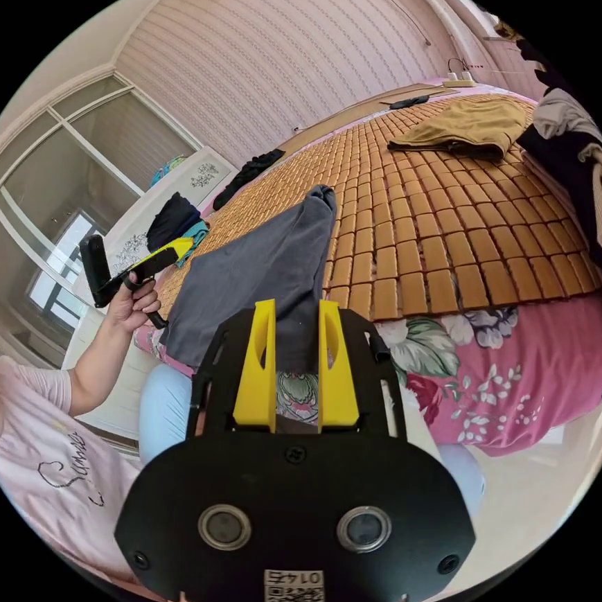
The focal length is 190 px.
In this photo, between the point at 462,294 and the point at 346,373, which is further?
the point at 462,294

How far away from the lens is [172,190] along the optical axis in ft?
3.93

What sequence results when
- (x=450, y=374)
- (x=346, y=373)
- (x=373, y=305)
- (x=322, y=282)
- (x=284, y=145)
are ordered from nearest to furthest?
(x=346, y=373) → (x=450, y=374) → (x=373, y=305) → (x=322, y=282) → (x=284, y=145)

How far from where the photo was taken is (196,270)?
0.47 metres

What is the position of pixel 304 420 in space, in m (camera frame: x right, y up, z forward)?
(0.004, -0.113, 0.165)

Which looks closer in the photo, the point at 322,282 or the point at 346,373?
the point at 346,373

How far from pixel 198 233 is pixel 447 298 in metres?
0.89

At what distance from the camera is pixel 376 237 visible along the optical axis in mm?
186

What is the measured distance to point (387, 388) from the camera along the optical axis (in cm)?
6.7

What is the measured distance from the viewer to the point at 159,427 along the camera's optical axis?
1.043ft

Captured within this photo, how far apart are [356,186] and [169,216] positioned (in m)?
0.82

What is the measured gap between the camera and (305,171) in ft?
1.55

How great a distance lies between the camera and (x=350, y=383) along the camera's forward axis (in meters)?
0.07

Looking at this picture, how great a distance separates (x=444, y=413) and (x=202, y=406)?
0.14 m

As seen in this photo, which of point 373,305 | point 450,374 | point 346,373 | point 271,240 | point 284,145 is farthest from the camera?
point 284,145

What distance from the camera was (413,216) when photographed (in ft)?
0.56

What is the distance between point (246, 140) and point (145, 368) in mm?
2106

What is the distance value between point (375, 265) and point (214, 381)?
0.16m

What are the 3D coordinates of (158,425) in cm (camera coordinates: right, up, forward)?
(-32.8, -28.7, 31.9)

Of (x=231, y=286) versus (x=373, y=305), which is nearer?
(x=373, y=305)

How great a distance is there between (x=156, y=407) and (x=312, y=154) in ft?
2.90

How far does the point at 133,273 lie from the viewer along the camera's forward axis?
0.748 ft

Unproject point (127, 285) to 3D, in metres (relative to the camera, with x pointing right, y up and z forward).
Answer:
(-0.264, 0.025, 0.225)
